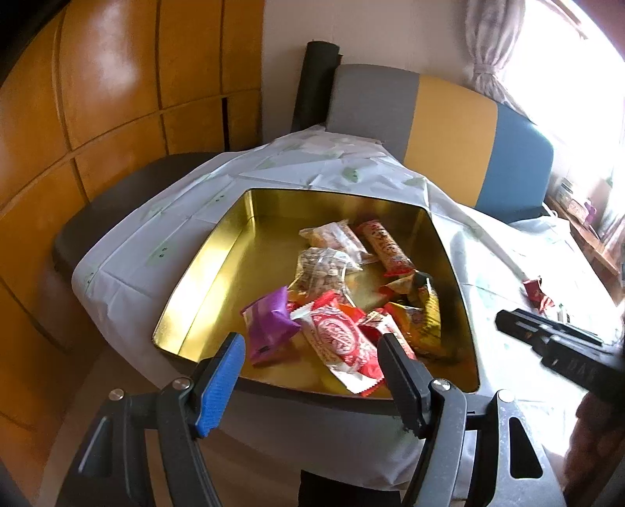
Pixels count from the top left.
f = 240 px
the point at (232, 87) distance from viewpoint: 90 cm
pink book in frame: False
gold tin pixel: (202, 281)
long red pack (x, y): (386, 246)
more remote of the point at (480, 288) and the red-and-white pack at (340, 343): The point at (480, 288)
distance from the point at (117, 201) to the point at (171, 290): 43 cm
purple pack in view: True
